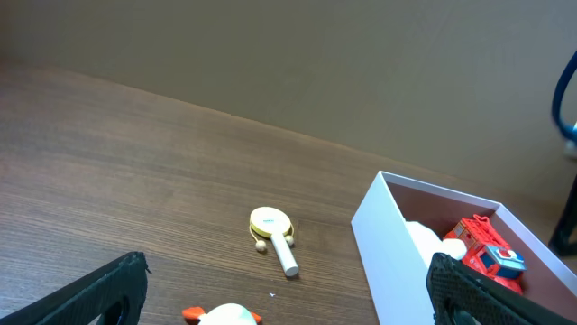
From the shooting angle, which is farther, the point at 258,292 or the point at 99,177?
the point at 99,177

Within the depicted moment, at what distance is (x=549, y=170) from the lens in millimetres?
684

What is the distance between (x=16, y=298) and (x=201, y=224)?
15.8 centimetres

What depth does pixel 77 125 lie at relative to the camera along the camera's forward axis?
417mm

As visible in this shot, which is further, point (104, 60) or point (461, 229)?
point (104, 60)

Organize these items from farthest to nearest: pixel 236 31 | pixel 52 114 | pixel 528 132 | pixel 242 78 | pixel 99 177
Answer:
pixel 528 132 → pixel 242 78 → pixel 236 31 → pixel 52 114 → pixel 99 177

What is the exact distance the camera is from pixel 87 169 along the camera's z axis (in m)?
0.349

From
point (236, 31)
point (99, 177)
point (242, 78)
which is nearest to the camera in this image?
point (99, 177)

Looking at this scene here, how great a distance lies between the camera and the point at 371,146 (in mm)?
654

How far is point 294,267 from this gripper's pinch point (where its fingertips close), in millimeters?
215

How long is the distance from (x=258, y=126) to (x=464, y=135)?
1.480 feet

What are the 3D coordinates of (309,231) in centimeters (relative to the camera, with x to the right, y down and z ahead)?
(2.6, 8.8, 37.6)

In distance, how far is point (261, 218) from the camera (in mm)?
354

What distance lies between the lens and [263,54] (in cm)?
55.4

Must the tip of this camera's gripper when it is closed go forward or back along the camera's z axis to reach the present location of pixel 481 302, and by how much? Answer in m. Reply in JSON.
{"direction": "back", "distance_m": 0.026}

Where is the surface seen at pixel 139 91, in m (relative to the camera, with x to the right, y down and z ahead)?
(-0.294, -0.140, 0.571)

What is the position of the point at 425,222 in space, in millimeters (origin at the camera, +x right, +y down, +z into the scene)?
(194, 85, 416)

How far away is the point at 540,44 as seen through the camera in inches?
21.30

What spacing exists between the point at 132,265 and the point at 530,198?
36.11 inches

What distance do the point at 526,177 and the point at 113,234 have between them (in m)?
0.849

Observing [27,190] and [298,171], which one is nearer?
[27,190]

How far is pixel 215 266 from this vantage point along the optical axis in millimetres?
289

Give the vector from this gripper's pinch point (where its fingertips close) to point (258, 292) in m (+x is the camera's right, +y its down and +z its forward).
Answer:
(-0.029, 0.090, 0.184)

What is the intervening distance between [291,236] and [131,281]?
0.878 ft

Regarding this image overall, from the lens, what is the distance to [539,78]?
57.4 cm

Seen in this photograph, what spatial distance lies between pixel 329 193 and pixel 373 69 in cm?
27.1

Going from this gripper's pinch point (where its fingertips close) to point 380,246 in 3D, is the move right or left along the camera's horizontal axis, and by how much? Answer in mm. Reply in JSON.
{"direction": "right", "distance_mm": 101}
